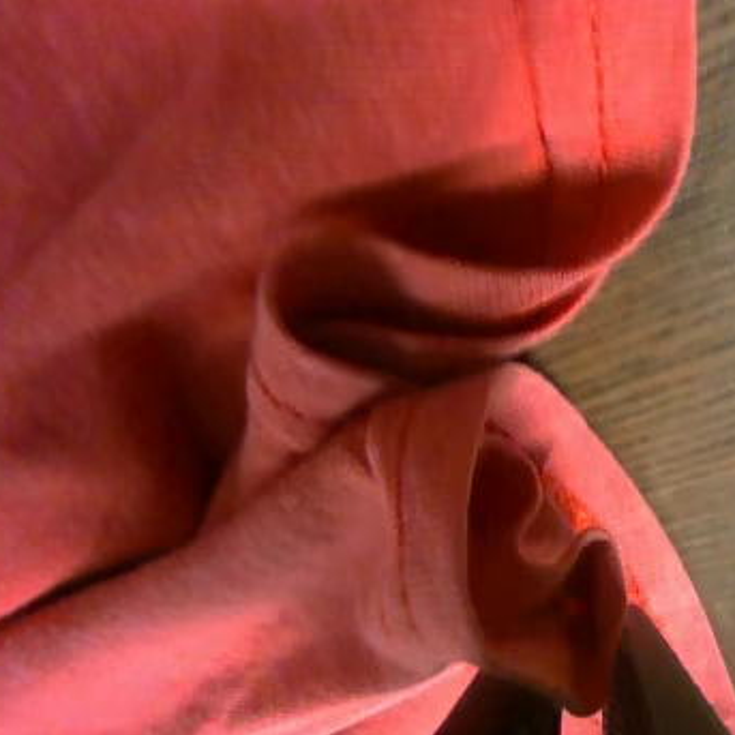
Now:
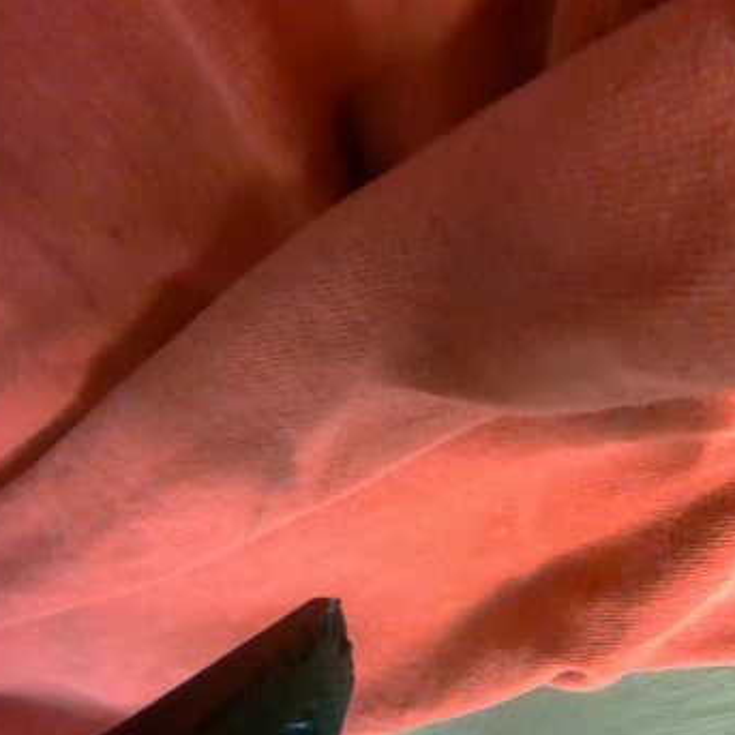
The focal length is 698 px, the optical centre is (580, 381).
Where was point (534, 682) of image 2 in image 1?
out of view
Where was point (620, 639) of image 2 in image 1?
out of view
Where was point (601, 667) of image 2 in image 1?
out of view
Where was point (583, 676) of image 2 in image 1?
out of view
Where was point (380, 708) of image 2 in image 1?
out of view
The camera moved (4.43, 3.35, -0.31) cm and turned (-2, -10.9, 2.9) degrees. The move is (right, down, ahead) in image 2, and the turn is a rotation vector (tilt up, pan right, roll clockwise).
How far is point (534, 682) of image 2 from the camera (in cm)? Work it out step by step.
Same point in image 1: out of view, so can't triangulate
Estimated depth ≈ 16.3 cm
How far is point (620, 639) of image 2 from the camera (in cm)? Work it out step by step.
Same point in image 1: out of view, so can't triangulate
Estimated depth ≈ 14.4 cm
